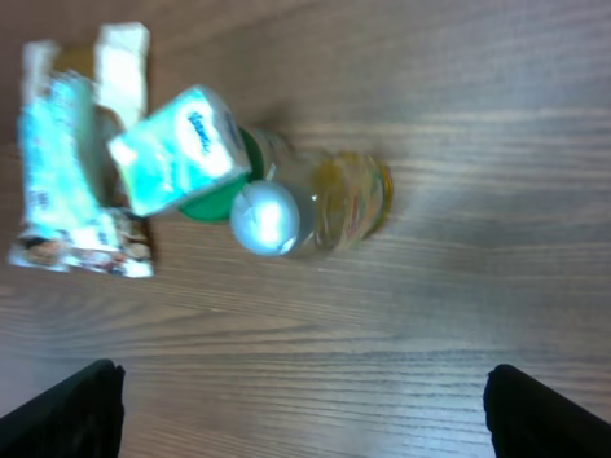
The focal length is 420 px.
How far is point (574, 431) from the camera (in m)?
0.065
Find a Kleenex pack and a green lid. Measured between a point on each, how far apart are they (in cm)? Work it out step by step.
Kleenex pack: pixel (179, 154), depth ≈ 24.0 cm
Green lid: pixel (207, 208), depth ≈ 26.8 cm
Offset in the image plane ≈ 3.1 cm
Depth offset = 26.8 - 24.0 = 2.8 cm
Straight-line distance = sqrt(offset in the image plane^2 + depth offset^2) = sqrt(3.1^2 + 2.8^2) = 4.2 cm
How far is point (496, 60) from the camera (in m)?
0.275
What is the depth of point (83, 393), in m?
0.079
